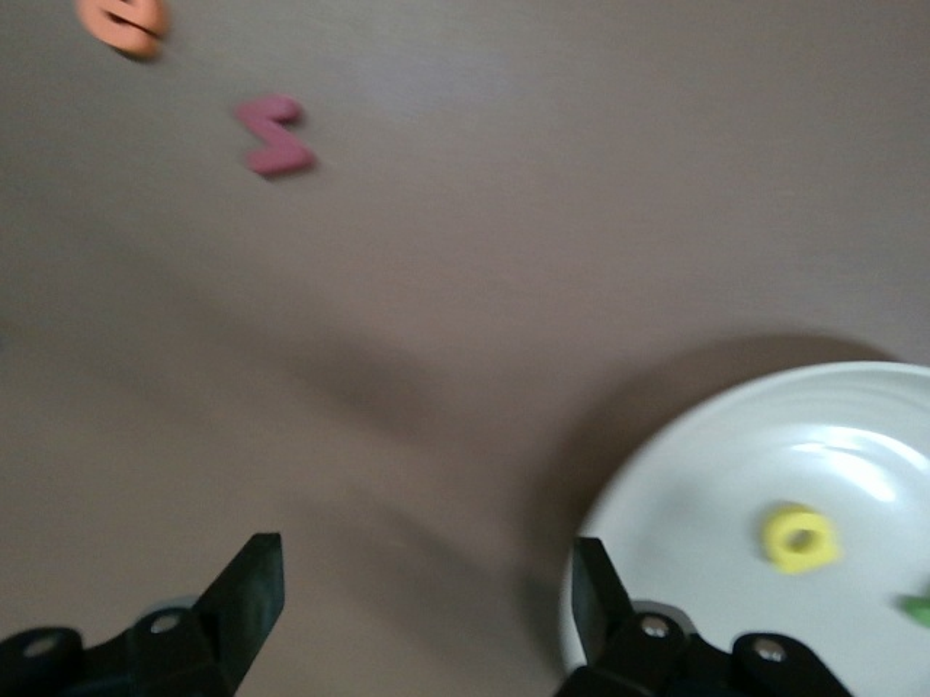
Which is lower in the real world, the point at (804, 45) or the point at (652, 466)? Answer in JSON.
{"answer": "point at (804, 45)"}

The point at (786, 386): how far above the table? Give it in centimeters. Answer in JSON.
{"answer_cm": 2.1}

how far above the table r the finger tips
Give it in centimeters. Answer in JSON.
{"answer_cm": 6.9}

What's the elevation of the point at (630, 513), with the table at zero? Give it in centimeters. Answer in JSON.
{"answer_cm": 1.6}

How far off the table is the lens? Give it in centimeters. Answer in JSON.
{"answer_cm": 21.7}

